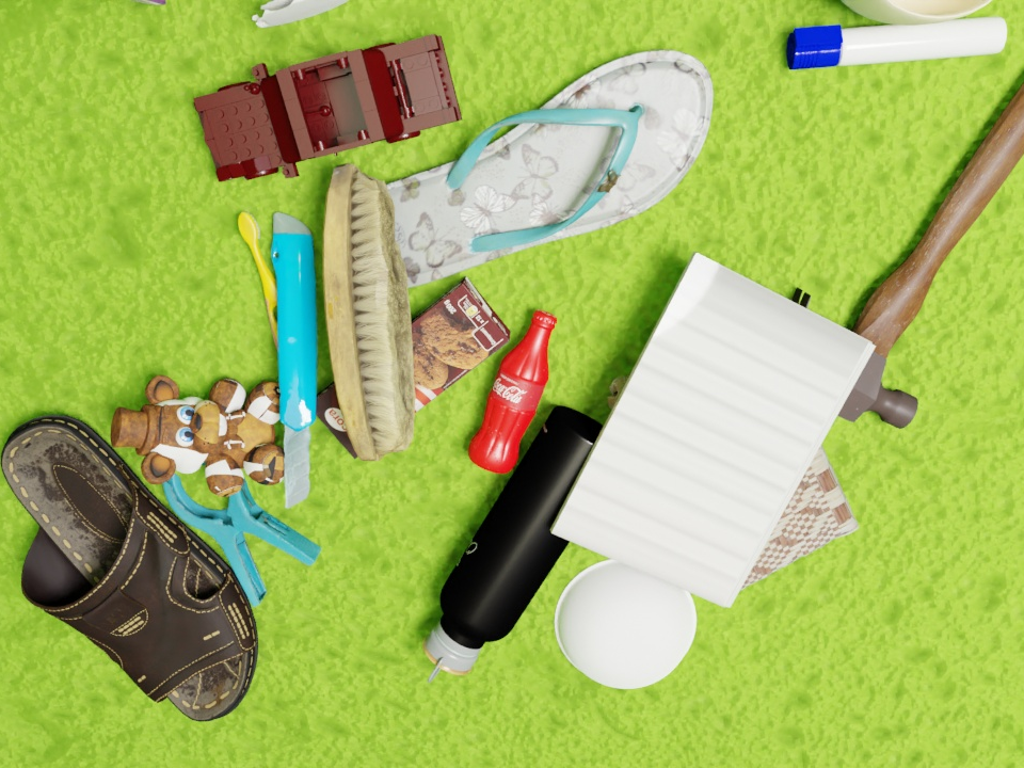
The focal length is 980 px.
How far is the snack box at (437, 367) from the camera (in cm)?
69.5
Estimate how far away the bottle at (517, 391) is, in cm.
69.6
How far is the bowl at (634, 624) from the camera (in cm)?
74.4
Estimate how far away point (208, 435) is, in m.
0.652
